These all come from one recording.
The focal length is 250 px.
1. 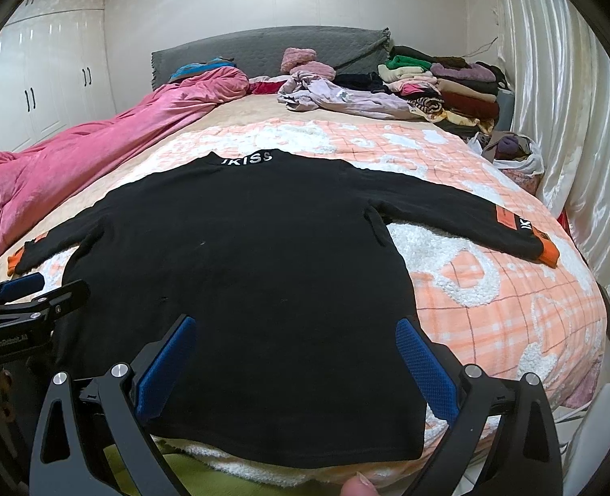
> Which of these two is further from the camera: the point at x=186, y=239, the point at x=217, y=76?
Probably the point at x=217, y=76.
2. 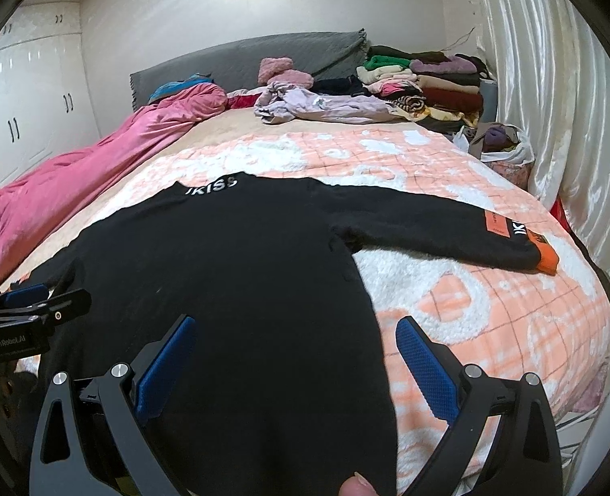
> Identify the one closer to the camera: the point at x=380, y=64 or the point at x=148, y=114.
The point at x=148, y=114 sits closer.
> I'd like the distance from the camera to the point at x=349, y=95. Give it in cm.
Approximately 157.0 centimetres.
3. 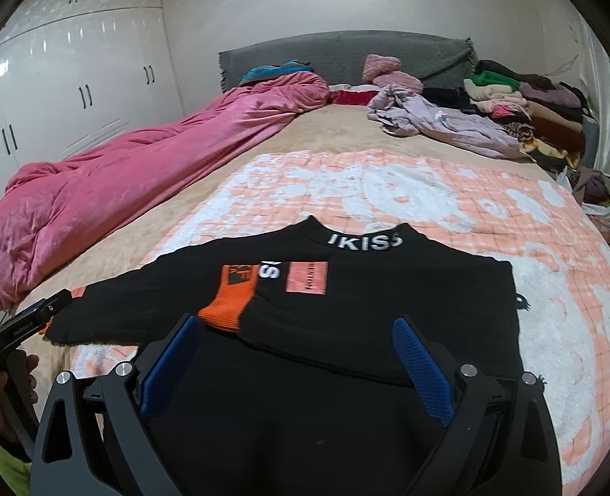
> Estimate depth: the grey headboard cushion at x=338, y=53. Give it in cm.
Close to 146.6 centimetres.
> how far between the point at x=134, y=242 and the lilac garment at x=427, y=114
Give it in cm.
Close to 98.8 centimetres.
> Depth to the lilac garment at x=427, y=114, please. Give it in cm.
73.8 centimetres or so.
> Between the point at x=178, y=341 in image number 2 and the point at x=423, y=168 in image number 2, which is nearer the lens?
The point at x=178, y=341 in image number 2.
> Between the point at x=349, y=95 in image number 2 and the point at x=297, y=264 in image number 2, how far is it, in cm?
My estimate is 178.6 centimetres.
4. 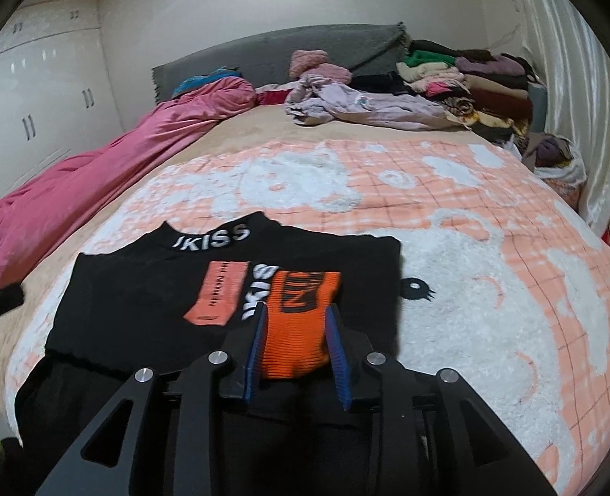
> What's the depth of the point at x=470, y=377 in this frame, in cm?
12.6 centimetres from the camera.
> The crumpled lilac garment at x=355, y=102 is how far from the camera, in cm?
77.3 centimetres.
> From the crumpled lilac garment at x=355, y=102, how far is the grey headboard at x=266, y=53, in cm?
approx 126.6 centimetres
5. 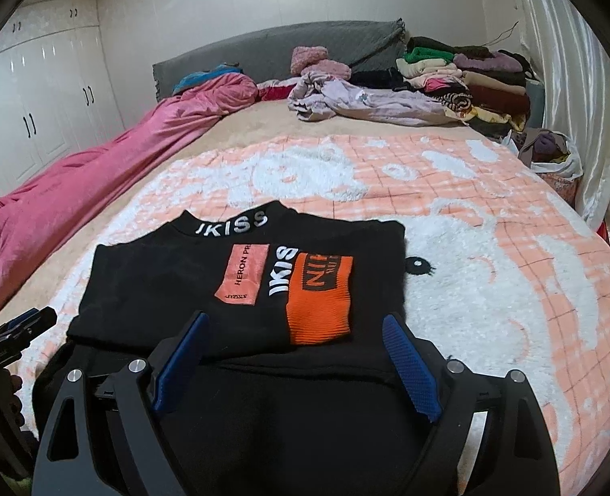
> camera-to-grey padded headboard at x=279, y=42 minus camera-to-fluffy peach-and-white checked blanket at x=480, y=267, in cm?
The grey padded headboard at x=279, y=42 is farther by 119.6 centimetres.
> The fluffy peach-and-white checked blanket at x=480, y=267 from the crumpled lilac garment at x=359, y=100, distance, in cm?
Close to 79.6 centimetres.
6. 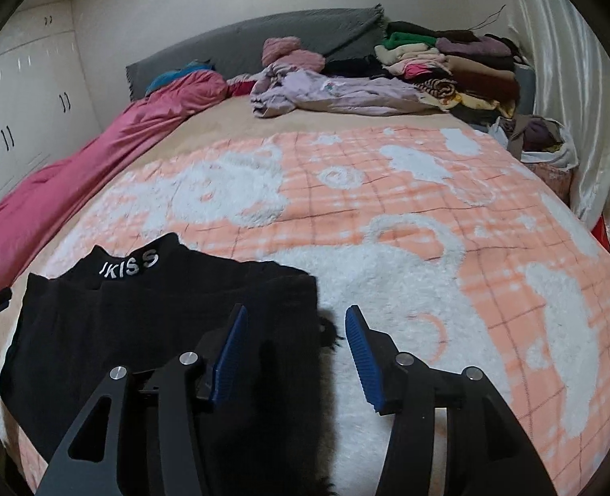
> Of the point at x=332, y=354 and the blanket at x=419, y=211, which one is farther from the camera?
It would be the blanket at x=419, y=211.
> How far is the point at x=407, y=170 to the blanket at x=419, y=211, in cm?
It's about 10.5 centimetres.
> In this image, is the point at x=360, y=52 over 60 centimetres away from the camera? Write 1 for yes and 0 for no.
1
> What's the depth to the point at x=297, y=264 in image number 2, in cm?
Depth: 24.9 centimetres.
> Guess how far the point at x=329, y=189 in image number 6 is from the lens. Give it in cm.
I'd say 30.2 centimetres.
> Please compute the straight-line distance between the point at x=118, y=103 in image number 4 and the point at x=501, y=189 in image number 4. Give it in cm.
Roughly 318.7 centimetres in a straight line.
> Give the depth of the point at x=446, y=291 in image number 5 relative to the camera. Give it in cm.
The point at x=446, y=291 in image number 5 sits about 20.1 centimetres away.
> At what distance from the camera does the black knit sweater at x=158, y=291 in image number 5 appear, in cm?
Roughly 21.8 centimetres.
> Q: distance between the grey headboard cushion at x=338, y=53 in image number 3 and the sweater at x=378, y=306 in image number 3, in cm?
~199.7 centimetres
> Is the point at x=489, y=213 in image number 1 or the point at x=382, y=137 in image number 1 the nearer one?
The point at x=489, y=213 in image number 1 is nearer.
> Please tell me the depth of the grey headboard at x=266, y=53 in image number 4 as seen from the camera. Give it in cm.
About 145.0 centimetres.
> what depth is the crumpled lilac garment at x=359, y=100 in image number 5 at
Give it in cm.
It's roughly 77.7 centimetres from the lens.
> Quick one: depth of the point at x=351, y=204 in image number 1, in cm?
I'd say 31.0 centimetres.
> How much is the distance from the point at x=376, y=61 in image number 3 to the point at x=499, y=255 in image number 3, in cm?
About 162.6 centimetres.
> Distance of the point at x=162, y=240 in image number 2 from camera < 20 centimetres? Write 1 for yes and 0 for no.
0
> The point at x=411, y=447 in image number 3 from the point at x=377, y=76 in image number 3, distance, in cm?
roughly 185.2 centimetres
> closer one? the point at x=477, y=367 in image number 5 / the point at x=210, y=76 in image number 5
The point at x=477, y=367 in image number 5, it seems.
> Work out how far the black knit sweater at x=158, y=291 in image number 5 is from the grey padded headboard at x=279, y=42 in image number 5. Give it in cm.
About 202.1 centimetres, straight-line.
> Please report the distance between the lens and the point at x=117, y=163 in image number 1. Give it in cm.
It's 59.4 centimetres away.
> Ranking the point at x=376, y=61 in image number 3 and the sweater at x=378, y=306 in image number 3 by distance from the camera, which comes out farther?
It's the point at x=376, y=61 in image number 3.
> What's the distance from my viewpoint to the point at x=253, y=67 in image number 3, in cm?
Close to 167.7 centimetres.
